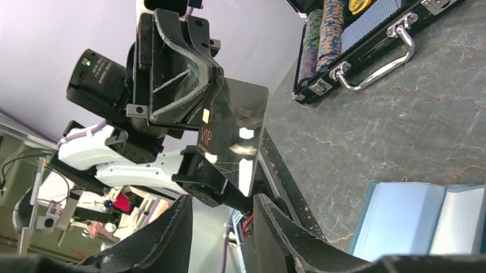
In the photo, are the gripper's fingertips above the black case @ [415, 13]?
no
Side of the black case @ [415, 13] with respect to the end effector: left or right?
right
